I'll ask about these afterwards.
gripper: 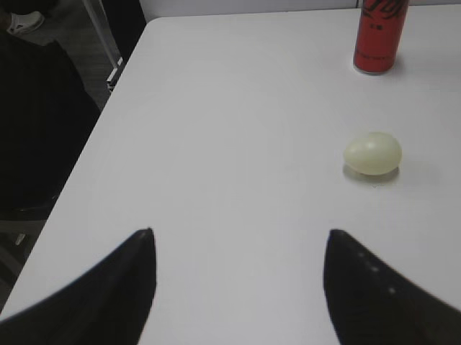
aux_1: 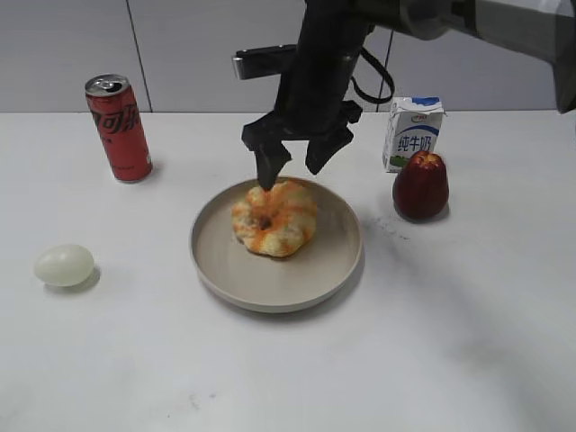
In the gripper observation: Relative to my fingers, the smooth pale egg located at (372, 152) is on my right.
